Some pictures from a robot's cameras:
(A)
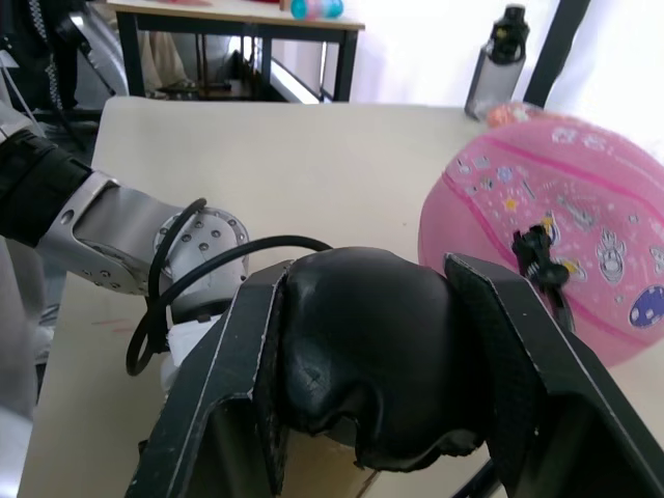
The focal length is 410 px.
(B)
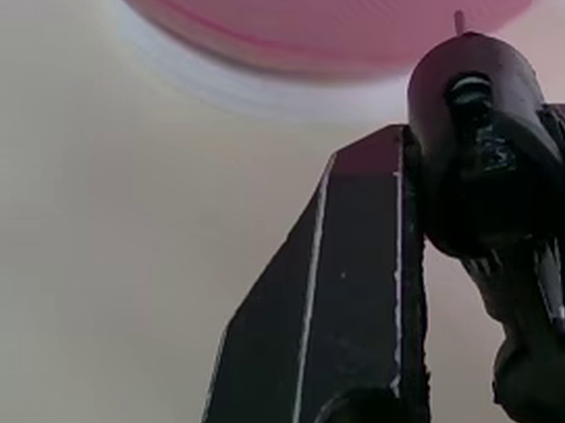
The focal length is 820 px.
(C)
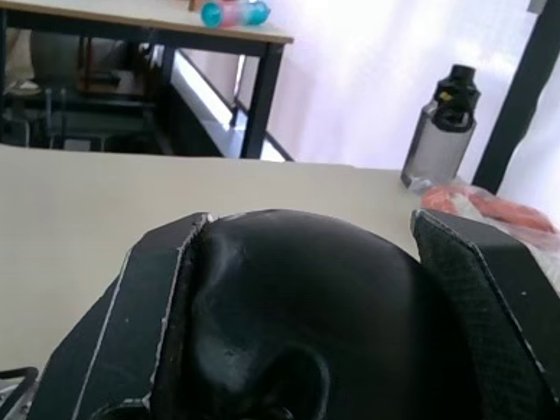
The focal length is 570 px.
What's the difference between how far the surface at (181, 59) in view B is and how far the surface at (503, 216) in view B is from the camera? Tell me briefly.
15.4 centimeters farther.
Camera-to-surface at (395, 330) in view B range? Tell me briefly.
6.5 centimeters.
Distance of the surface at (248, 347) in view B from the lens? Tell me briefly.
Roughly 6.7 centimeters from the viewpoint.
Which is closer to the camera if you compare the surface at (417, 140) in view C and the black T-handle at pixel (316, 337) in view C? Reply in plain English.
The black T-handle at pixel (316, 337) in view C, by the look of it.
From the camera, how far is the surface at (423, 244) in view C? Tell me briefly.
I'd say 9.0 centimeters.
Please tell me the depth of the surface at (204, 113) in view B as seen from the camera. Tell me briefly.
Approximately 23.8 centimeters.
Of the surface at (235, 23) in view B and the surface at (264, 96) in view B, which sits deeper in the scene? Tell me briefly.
The surface at (264, 96) in view B sits farther back.
